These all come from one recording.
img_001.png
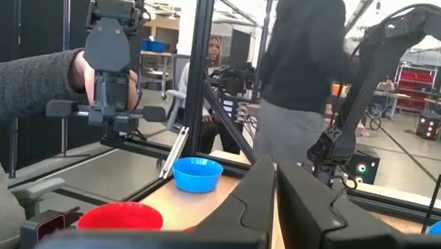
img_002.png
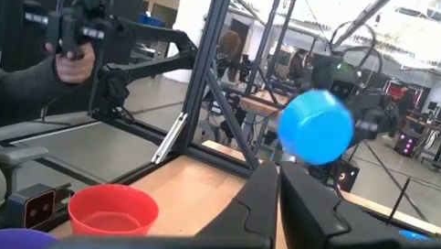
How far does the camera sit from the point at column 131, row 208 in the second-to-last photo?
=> ~0.441 meters
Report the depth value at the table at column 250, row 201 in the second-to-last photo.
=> ~0.074 meters
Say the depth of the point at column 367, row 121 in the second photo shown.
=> ~0.535 meters
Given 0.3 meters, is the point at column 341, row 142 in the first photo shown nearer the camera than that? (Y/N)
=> N
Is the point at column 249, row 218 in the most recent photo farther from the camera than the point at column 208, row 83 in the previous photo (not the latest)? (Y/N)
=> N
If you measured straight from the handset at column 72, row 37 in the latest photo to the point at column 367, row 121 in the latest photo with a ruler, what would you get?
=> ~0.531 meters
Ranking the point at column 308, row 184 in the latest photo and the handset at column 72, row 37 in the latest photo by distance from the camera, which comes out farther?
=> the handset at column 72, row 37 in the latest photo
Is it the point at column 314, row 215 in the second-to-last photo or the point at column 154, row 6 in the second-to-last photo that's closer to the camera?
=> the point at column 314, row 215 in the second-to-last photo
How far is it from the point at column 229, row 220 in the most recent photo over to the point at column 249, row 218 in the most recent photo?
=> ~0.004 meters
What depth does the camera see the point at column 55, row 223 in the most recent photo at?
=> ~0.451 meters
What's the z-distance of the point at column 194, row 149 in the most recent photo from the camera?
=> ~0.859 meters
